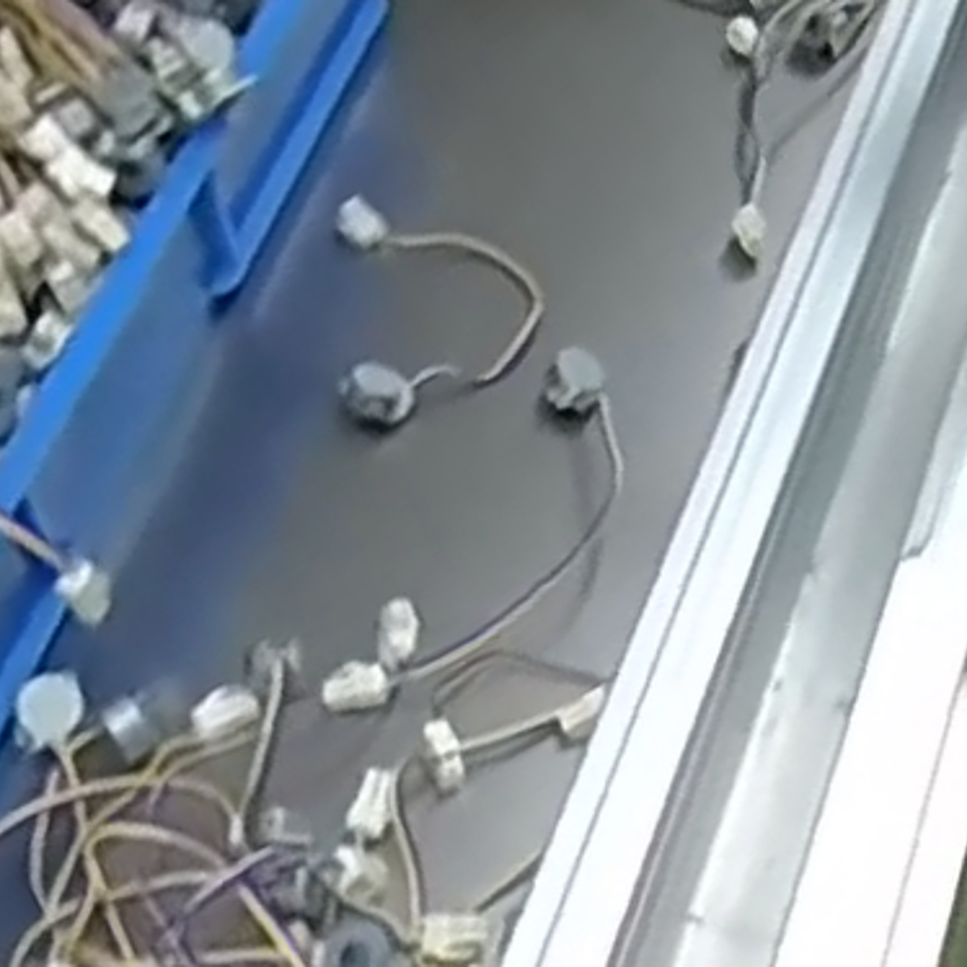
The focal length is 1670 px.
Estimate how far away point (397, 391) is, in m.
0.759
